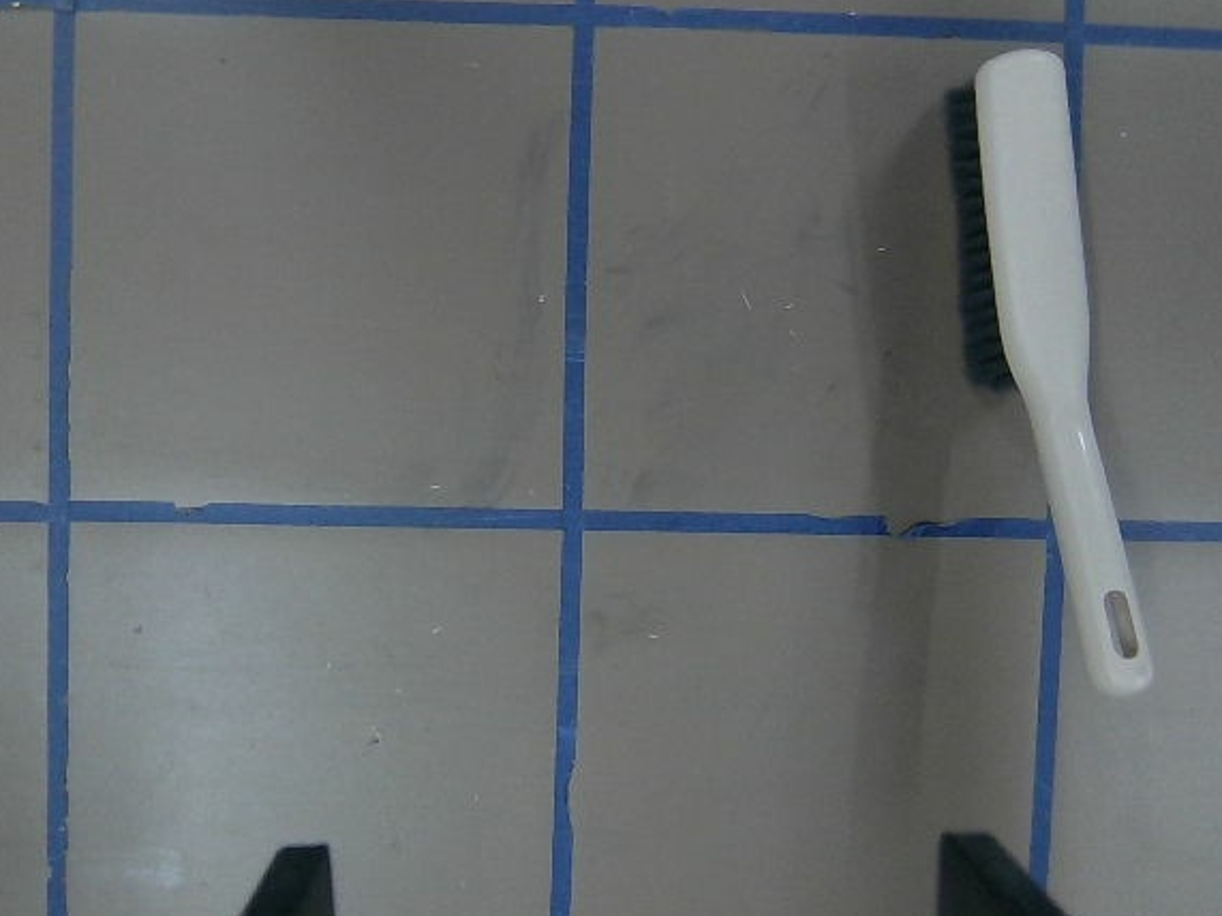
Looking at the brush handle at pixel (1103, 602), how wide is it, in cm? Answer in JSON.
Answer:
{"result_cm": 2.3}
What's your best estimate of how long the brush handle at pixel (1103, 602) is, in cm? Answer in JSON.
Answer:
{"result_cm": 12.3}
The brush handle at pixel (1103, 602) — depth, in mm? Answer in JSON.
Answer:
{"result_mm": 404}
